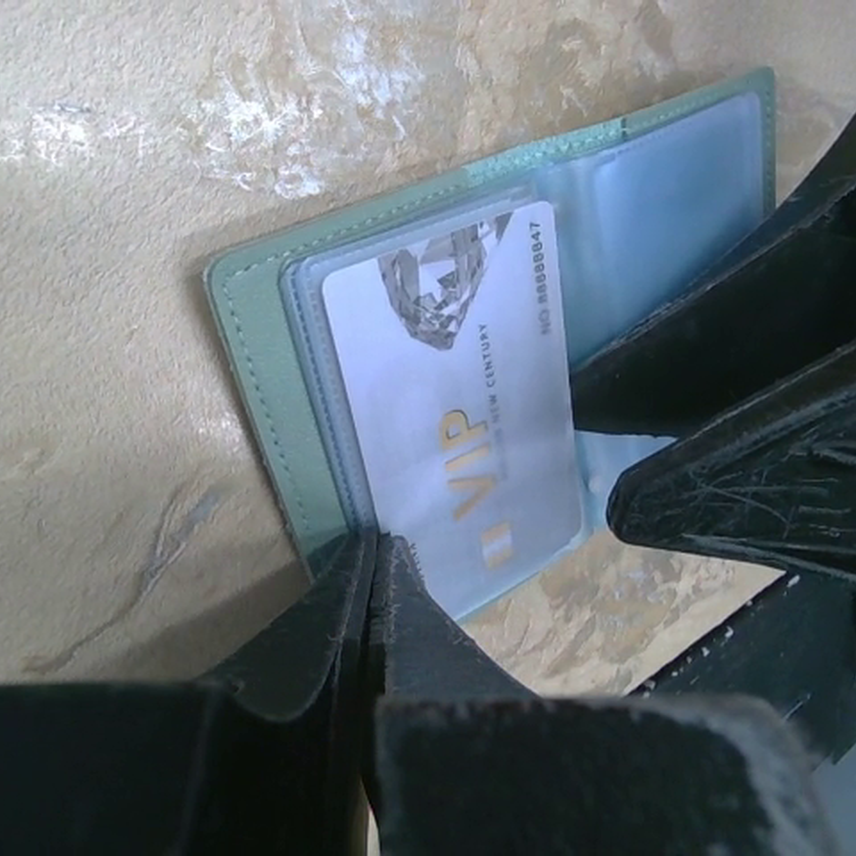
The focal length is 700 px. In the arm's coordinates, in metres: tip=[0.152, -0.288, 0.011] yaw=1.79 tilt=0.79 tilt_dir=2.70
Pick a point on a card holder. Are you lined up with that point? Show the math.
Card holder: pixel (650, 191)
Spot straight below the gripper: (363, 540)
Offset right in the image ≈ 0.075 m
Offset up in the image ≈ 0.076 m
Image right, in the arm's axes = (cos(yaw), sin(yaw)) = (cos(1.79), sin(1.79)) = (-0.217, 0.976)
Image up, in the arm's axes = (-sin(yaw), cos(yaw)) = (-0.976, -0.217)
Move = offset right × image right + offset up × image up = 0.075 × (-0.217, 0.976) + 0.076 × (-0.976, -0.217) = (-0.090, 0.057) m
Target = tip + move = (0.152, -0.288) + (-0.090, 0.057) = (0.062, -0.231) m
Distance to move = √((-0.090)² + 0.057²) = 0.107 m
Lined up (within 0.02 m)? 0.107 ≥ 0.02, so no
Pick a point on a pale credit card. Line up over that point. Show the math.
Pale credit card: pixel (448, 334)
Spot straight below the gripper: (363, 540)
Offset right in the image ≈ 0.014 m
Offset up in the image ≈ 0.045 m
Image right, in the arm's axes = (cos(yaw), sin(yaw)) = (cos(1.79), sin(1.79)) = (-0.217, 0.976)
Image up, in the arm's axes = (-sin(yaw), cos(yaw)) = (-0.976, -0.217)
Move = offset right × image right + offset up × image up = 0.014 × (-0.217, 0.976) + 0.045 × (-0.976, -0.217) = (-0.047, 0.004) m
Target = tip + move = (0.152, -0.288) + (-0.047, 0.004) = (0.105, -0.284) m
Distance to move = √((-0.047)² + 0.004²) = 0.047 m
Already lined up (within 0.02 m)? 0.047 ≥ 0.02, so no
